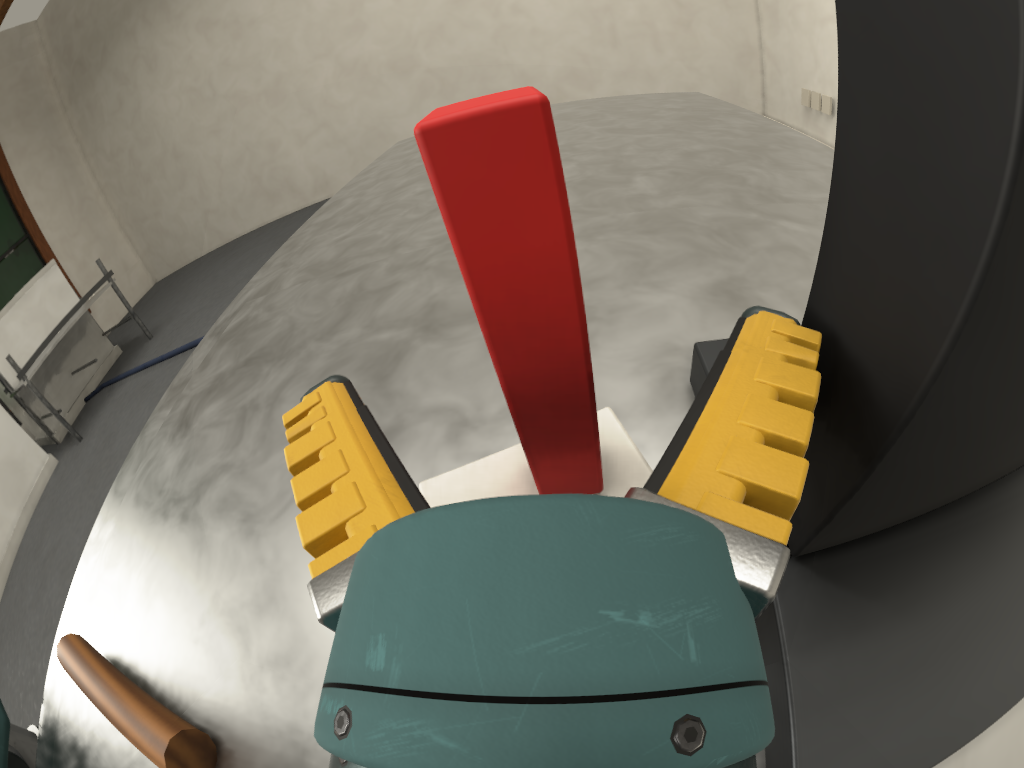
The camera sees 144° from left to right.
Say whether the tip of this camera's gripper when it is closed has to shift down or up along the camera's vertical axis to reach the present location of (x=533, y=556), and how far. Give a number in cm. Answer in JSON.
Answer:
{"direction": "down", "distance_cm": 1.9}

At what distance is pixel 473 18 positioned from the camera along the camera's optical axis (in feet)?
9.959

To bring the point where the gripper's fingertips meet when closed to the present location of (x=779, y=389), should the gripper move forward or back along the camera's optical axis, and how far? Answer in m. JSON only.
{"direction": "back", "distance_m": 0.047}

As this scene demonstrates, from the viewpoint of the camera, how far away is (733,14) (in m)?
2.651

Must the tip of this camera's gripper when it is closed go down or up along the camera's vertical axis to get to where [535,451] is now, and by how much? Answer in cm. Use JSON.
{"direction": "down", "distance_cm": 2.1}

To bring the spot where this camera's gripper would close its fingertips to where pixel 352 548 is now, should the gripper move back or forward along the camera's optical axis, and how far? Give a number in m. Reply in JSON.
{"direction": "back", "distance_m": 0.053}

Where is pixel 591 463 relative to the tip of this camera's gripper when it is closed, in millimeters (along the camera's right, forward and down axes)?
(17, 12, 27)

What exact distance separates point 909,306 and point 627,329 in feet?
0.679

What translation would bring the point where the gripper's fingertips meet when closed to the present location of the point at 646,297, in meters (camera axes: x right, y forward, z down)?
(0.087, 0.158, -0.061)

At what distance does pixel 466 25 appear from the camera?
3.095 metres

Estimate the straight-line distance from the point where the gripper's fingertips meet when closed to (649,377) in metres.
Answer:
0.128

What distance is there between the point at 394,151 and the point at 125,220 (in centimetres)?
760.4

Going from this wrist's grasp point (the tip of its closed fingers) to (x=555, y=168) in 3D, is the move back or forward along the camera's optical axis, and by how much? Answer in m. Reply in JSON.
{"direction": "back", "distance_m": 0.054}

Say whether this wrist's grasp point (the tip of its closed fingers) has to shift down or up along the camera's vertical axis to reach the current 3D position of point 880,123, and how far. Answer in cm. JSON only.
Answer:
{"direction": "up", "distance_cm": 5.0}

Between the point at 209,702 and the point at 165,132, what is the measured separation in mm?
7006

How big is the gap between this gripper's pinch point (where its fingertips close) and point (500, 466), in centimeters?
5.9

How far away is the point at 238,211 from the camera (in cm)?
461.6

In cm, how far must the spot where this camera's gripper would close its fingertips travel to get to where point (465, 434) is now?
11.8

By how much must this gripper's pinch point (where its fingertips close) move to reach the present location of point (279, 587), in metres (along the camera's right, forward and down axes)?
(-0.136, 0.060, 0.112)

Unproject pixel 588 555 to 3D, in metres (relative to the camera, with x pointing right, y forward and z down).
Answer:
(0.008, 0.039, 0.018)
